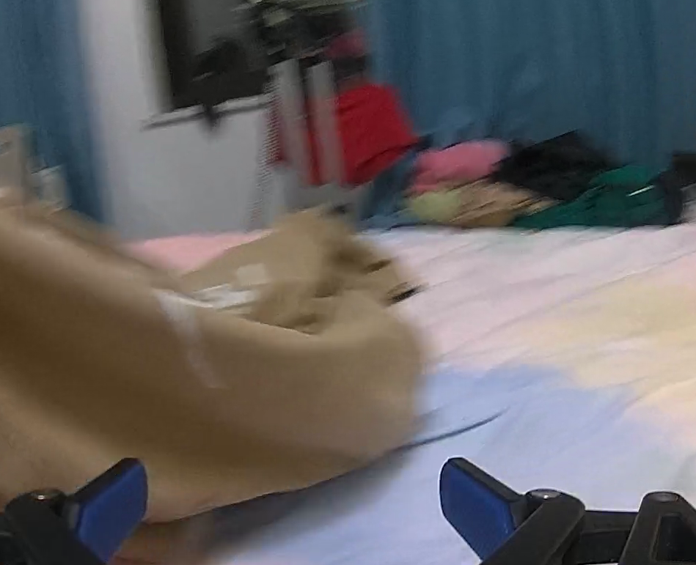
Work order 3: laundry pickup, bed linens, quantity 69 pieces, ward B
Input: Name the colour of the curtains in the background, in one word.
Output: Blue
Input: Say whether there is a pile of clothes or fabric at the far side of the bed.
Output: Yes, there is.
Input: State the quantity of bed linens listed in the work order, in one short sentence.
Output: The work order lists 69 pieces of bed linens.
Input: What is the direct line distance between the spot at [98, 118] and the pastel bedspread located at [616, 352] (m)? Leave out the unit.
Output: 1.97
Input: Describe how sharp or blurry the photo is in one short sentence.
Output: The photo is blurry, with clear motion blur on the object at the left.
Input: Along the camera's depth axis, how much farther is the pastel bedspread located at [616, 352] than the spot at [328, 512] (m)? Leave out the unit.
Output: 0.13
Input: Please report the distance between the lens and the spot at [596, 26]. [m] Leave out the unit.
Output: 1.47
